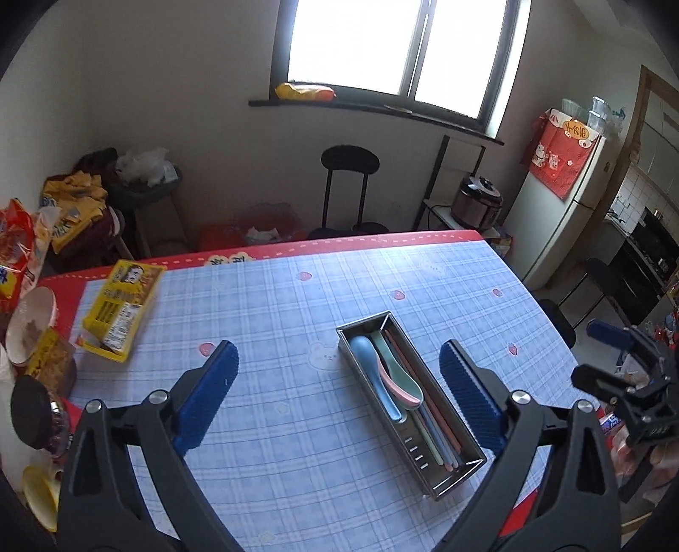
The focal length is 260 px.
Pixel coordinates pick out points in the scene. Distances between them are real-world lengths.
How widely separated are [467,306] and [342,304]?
10.46 inches

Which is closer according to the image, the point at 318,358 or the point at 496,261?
the point at 318,358

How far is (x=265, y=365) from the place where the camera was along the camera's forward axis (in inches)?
13.96

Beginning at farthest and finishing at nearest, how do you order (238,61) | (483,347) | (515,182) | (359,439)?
(515,182) → (238,61) → (483,347) → (359,439)

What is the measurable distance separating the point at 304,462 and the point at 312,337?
0.639ft

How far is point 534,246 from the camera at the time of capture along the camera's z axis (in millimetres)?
1511

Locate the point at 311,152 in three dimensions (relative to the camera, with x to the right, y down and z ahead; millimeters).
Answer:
(-130, -557, 1120)

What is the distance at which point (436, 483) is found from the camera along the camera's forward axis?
250mm

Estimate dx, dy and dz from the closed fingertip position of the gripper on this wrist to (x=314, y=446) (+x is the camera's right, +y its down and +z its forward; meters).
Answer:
(-0.032, 0.189, 0.151)

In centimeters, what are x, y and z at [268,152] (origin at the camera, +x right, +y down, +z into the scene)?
(-31.6, -53.7, 104.9)

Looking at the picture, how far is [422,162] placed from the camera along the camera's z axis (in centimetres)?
135.4

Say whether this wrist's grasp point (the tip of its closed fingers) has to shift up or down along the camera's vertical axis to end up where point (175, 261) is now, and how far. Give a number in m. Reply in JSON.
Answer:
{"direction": "up", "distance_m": 0.058}

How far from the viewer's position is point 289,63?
861 mm

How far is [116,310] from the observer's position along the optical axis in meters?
0.309

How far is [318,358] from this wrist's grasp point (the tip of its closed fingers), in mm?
268

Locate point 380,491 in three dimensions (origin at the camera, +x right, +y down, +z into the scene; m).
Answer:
(0.053, 0.279, 0.243)

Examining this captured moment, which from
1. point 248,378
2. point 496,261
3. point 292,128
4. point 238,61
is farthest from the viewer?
point 292,128

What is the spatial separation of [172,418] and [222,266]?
1.496ft

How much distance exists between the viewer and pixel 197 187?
3.370ft

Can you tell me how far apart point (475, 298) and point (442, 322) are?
0.126m

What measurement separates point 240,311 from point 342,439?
25.8cm

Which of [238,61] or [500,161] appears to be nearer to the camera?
[238,61]

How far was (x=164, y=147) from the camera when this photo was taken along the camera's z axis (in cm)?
83.9

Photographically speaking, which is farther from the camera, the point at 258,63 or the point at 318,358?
the point at 258,63

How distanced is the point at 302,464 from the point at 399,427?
0.141 m

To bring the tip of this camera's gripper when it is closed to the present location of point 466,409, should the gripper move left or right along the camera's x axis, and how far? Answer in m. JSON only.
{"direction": "right", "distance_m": 0.050}

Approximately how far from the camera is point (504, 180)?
1.637 metres
